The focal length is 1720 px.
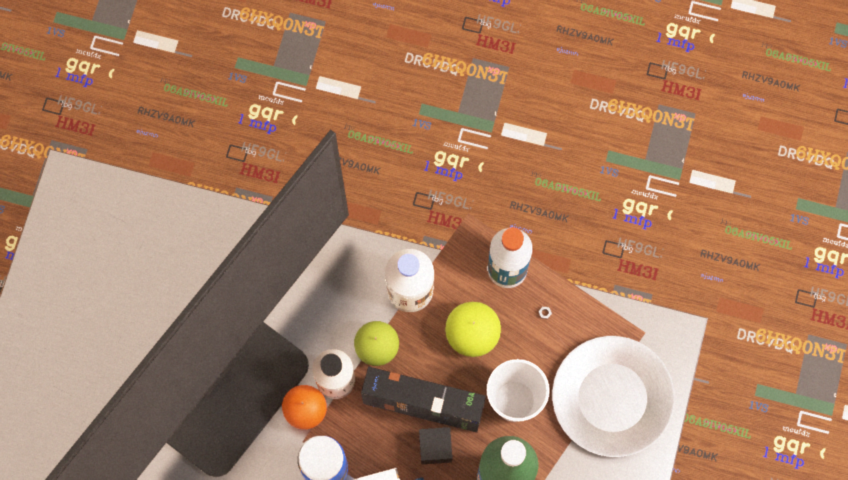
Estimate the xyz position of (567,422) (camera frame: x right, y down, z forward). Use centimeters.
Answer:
(20.3, 25.8, 243.0)

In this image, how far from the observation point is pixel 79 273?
2503mm

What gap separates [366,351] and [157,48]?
3.641ft

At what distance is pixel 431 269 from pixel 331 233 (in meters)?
0.15

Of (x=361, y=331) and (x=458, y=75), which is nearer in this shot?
(x=361, y=331)

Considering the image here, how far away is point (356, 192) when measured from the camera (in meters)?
3.22

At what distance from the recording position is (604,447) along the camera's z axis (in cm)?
242.1

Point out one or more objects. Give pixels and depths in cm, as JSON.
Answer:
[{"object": "bottle", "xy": [509, 257], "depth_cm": 236.4}]

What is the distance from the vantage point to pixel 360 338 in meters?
2.42

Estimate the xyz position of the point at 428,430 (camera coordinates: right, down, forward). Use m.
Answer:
(0.006, 0.266, 2.398)

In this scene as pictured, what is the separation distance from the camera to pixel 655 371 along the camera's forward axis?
2.45m

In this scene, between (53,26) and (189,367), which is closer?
(189,367)

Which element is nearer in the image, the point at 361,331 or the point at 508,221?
the point at 361,331

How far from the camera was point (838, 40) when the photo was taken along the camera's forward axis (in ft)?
10.82

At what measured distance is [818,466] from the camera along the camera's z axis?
3.09 metres

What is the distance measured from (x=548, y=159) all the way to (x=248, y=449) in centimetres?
103.7

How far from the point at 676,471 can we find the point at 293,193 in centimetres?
125.4

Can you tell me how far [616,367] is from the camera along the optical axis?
8.074 ft
